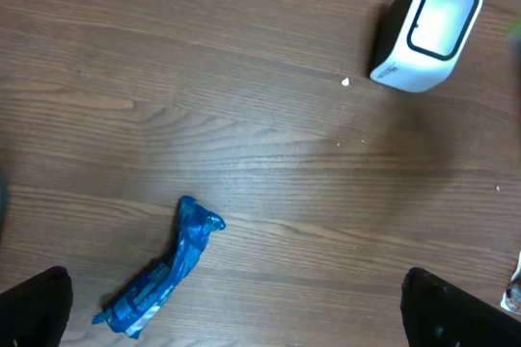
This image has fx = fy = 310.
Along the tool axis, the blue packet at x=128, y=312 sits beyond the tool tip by 7 in.
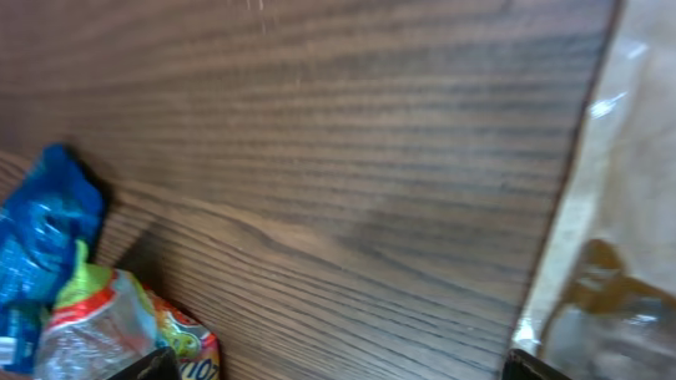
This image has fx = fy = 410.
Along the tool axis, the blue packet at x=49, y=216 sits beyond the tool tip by 5 in.
